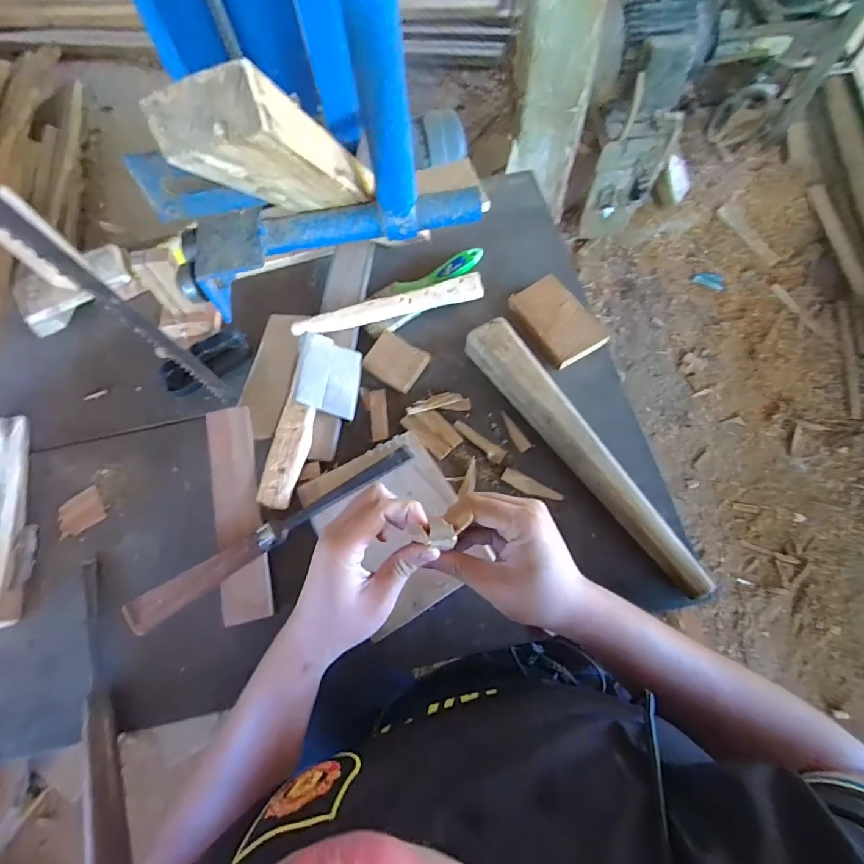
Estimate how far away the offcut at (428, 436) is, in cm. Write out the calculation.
Edge pixels: (406, 415), (448, 455)
True size: about 6.9 cm
Size in pixels = sqrt((448 - 406)^2 + (455 - 415)^2) = 58 px
Focal length: about 450 px
Distance from the camera = focal length * true size / size in pixels = 450 * 6.9 / 58 = 53.5 cm
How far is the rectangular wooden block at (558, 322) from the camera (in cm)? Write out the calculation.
Edge pixels: (526, 287), (586, 356)
True size: about 11.6 cm
Size in pixels = sqrt((586 - 526)^2 + (356 - 287)^2) = 91 px
Distance from the camera = focal length * true size / size in pixels = 450 * 11.6 / 91 = 57.4 cm
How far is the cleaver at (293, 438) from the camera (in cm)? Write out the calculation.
Edge pixels: (330, 338), (280, 510)
True size: about 21.0 cm
Size in pixels = sqrt((330 - 280)^2 + (510 - 338)^2) = 179 px
Distance from the camera = focal length * true size / size in pixels = 450 * 21.0 / 179 = 52.8 cm
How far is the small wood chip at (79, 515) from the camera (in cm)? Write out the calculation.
Edge pixels: (58, 526), (102, 499)
True size: about 6.0 cm
Size in pixels = sqrt((102 - 58)^2 + (526 - 499)^2) = 52 px
Distance from the camera = focal length * true size / size in pixels = 450 * 6.0 / 52 = 51.9 cm
